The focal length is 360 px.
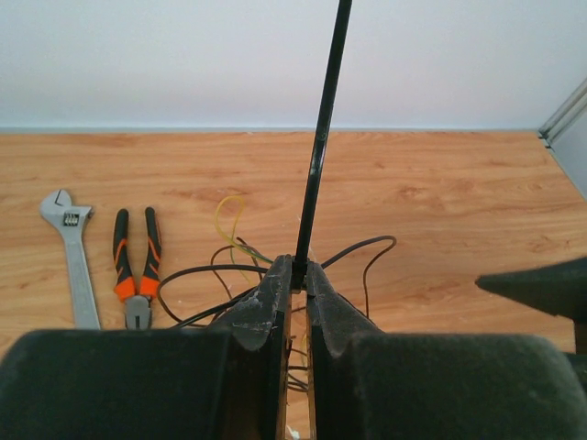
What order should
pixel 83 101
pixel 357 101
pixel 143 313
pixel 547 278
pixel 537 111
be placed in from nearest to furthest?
pixel 547 278
pixel 143 313
pixel 83 101
pixel 357 101
pixel 537 111

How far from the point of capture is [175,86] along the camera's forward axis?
57.7cm

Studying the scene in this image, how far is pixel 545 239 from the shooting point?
1.998ft

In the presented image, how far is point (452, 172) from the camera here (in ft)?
2.184

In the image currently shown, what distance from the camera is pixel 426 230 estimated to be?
22.83 inches

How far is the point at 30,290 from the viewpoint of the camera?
432 millimetres

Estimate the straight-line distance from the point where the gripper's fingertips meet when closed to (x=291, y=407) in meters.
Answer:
0.058

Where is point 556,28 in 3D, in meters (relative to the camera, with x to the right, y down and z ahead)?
(0.441, -0.334, 0.607)

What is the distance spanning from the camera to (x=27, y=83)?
53.2cm

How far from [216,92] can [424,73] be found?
14.46 inches

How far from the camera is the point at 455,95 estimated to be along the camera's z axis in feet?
2.275

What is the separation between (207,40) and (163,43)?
0.063m

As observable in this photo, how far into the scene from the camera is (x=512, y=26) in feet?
1.932

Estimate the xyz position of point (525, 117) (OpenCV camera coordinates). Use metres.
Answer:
(0.498, -0.233, 0.780)

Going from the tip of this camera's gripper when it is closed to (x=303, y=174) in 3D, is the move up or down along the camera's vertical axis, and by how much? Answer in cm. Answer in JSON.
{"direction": "up", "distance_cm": 10.1}

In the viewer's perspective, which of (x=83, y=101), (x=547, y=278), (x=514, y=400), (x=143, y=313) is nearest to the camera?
(x=514, y=400)

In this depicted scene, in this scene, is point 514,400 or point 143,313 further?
point 143,313

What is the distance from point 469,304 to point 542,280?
0.280 meters

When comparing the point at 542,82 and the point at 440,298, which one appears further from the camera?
the point at 542,82

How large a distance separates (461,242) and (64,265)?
0.578m

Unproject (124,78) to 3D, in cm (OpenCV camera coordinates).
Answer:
(-27.2, -22.5, 55.1)

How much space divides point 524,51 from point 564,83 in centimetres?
15.9

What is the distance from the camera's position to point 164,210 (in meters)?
0.525

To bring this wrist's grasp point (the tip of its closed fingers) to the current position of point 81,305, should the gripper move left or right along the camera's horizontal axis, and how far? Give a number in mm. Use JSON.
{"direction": "left", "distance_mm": 260}

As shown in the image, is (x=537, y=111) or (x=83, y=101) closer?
(x=83, y=101)

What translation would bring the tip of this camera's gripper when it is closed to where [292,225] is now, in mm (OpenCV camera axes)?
(-10, -15, 395)

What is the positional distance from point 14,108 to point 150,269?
37.5 cm
